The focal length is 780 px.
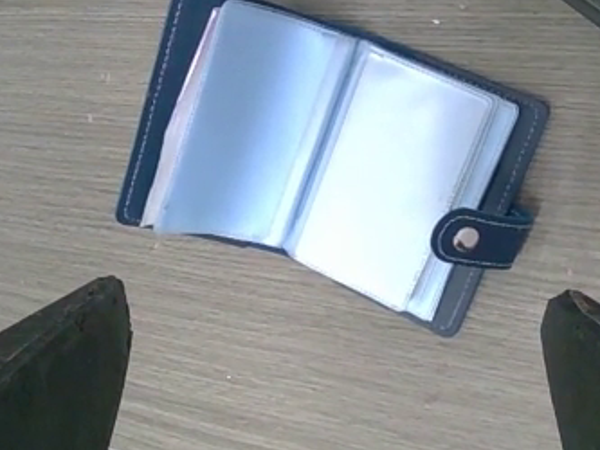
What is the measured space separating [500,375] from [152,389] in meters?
0.180

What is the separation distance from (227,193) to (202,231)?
0.019 metres

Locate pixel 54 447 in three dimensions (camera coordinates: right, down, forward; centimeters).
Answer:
(-3.5, 3.2, 11.4)

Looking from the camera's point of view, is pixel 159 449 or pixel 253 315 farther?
pixel 159 449

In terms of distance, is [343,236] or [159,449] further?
[159,449]

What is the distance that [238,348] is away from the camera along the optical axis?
0.374 meters

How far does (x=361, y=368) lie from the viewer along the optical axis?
13.61 inches

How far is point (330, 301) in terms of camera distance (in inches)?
13.69

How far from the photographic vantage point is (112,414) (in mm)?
143

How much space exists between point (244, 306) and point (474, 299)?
0.111m

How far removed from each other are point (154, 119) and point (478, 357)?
16.3 centimetres

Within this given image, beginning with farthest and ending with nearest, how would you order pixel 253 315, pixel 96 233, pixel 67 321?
pixel 96 233 > pixel 253 315 > pixel 67 321

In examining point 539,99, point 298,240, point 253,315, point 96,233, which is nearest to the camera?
point 539,99

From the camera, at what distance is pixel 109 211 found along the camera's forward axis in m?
0.397

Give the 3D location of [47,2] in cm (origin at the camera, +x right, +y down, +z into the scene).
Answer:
(-12.5, -11.1, 39.3)

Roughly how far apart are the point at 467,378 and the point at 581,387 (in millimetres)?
206

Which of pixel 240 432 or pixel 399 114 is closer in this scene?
pixel 399 114

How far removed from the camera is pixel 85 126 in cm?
39.5

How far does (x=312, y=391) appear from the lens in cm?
35.9

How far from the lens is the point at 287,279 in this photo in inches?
14.01

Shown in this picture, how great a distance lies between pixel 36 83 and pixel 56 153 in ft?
0.122

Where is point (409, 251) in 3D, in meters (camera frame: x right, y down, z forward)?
(0.045, 0.011, 0.316)

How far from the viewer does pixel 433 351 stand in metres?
0.329
